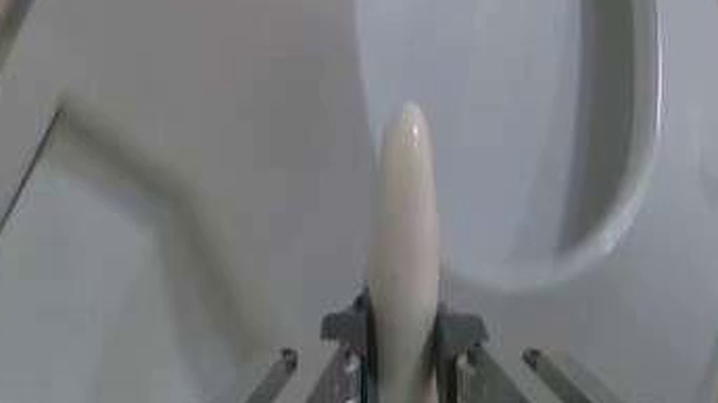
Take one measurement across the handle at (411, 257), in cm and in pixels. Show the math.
Real size ≈ 2.0 cm
Endpoints: (370, 257), (439, 257)
Size in pixels = 439 - 370 = 69 px
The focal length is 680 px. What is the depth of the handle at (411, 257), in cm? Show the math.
Depth = focal length × real size / size in pixels = 680 × 2.0 / 69 = 19.7 cm
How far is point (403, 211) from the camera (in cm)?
19.3
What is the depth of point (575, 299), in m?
0.364
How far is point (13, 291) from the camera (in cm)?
26.4
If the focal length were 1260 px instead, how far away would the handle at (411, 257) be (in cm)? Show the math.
Depth = focal length × real size / size in pixels = 1260 × 2.0 / 69 = 36.5 cm
